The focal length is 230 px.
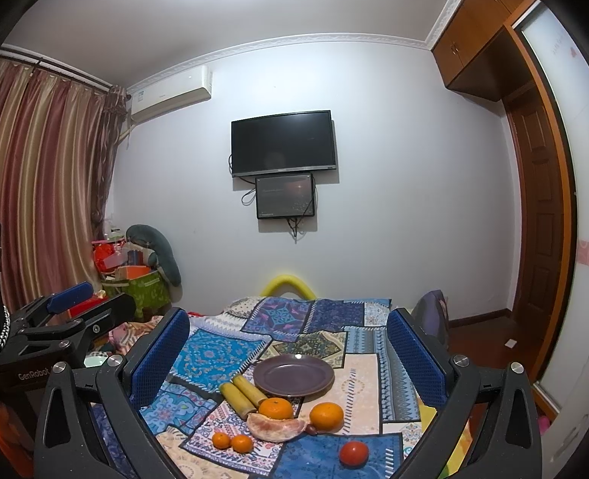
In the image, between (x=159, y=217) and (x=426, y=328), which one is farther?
(x=159, y=217)

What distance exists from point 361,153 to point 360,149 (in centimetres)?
3.2

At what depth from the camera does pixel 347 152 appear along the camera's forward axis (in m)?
1.550

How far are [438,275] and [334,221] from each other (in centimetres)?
92.7

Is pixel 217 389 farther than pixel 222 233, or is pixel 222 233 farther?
pixel 222 233

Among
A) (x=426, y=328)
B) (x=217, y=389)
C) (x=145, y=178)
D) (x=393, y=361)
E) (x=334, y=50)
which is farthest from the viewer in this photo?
(x=145, y=178)

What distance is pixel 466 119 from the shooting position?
1.390 metres

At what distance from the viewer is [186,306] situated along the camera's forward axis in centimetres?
180.0

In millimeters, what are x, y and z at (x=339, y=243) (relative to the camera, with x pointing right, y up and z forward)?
(313, -28, 1616)

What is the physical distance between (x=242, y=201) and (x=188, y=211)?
0.464 meters

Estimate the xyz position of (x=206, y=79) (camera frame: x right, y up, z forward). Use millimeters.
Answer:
(-719, 1339, 1510)

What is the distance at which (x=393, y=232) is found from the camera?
1562 millimetres

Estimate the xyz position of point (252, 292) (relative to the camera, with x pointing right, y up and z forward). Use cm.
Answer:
(-31.5, -39.7, 172.2)

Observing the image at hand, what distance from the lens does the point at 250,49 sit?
1.527 m

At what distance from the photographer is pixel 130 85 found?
163.6cm

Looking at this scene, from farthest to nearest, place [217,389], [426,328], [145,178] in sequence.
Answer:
[145,178], [426,328], [217,389]

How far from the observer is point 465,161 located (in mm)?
1435

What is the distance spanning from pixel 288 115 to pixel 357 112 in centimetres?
50.7

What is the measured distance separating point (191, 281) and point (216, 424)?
1.599 m

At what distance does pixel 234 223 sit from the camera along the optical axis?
1.691m

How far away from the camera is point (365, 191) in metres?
1.561

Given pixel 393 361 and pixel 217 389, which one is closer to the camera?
pixel 217 389

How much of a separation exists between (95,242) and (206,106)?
1.517 metres
